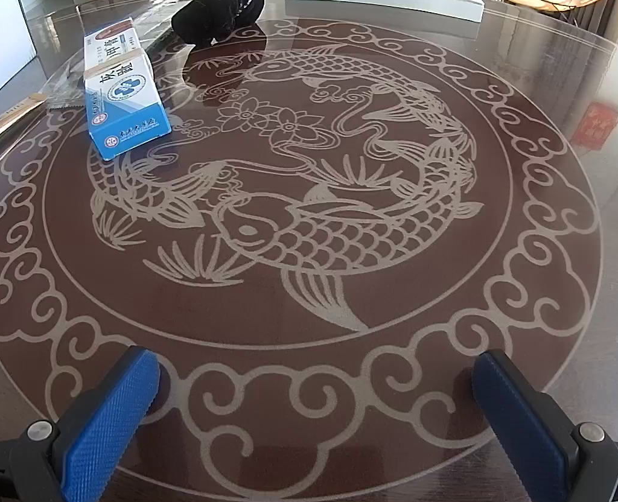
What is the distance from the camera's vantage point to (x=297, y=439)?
104 mm

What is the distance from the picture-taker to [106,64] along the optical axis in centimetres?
19.0

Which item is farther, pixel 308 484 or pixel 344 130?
pixel 344 130

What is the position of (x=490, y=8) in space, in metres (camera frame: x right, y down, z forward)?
(0.224, -0.300, 0.347)

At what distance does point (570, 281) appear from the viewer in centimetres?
13.3

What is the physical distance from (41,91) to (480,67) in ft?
1.15

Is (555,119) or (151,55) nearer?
(555,119)

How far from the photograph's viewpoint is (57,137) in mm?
195

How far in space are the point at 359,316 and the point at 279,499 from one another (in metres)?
0.07

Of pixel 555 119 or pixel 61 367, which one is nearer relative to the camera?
pixel 61 367

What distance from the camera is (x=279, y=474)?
97 mm

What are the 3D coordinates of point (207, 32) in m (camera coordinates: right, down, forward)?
(-0.077, -0.164, 0.237)

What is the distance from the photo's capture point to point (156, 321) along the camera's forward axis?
0.13 metres

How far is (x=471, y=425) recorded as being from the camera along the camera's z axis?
0.340 ft

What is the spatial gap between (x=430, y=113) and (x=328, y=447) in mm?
182

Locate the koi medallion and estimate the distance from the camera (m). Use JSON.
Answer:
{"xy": [296, 204], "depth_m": 0.157}

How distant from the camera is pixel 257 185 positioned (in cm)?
16.4

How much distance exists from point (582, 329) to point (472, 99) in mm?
158
